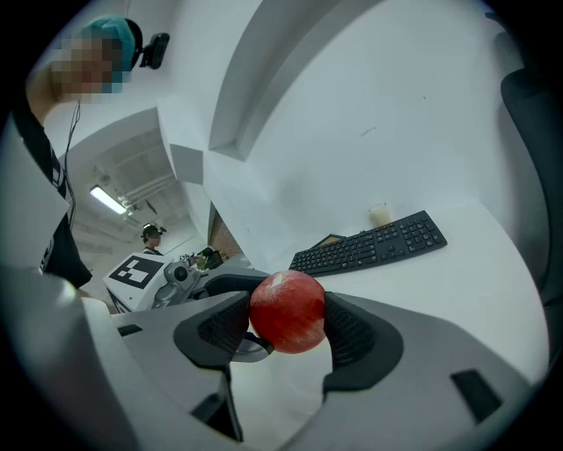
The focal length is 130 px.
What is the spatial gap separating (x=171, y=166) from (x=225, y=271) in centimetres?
358.4

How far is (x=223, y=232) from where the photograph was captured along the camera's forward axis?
86.19 inches

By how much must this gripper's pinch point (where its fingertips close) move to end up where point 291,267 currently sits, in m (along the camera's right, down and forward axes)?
(0.036, 0.095, 0.365)

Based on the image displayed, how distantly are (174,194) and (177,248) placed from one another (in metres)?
2.305

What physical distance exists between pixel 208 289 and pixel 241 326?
10.0 cm

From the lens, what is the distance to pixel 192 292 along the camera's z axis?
141 mm

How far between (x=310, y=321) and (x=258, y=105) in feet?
2.361

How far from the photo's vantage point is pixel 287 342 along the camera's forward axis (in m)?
0.081

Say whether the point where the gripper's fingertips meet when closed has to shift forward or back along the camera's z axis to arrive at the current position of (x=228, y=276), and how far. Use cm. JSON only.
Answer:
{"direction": "forward", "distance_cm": 5.9}

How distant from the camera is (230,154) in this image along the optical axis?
698mm

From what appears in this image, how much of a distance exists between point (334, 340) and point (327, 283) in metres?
0.271

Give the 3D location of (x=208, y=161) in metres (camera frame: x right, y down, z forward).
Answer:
(-0.412, -0.358, 0.638)

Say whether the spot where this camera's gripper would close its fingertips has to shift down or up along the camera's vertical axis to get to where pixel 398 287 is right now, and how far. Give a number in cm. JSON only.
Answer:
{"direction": "down", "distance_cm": 5.8}

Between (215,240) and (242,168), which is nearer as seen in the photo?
(242,168)

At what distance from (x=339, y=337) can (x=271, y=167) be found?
66.3 centimetres

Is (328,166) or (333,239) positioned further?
(333,239)

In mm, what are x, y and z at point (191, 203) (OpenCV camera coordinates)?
(-2034, -517, 2580)

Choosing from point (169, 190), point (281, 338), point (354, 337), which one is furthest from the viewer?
point (169, 190)

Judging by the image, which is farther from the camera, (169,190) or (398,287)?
(169,190)

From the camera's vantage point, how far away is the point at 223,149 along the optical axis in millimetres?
684

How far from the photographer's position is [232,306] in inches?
2.91

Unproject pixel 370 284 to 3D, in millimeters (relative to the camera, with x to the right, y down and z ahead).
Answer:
(180, 121, 234)

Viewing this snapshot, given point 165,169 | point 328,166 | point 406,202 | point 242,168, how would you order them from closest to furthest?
point 406,202 < point 328,166 < point 242,168 < point 165,169

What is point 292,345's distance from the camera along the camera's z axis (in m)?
0.081

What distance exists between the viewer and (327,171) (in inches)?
17.18

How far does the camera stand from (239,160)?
0.721m

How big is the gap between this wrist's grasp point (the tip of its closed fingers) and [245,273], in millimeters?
79
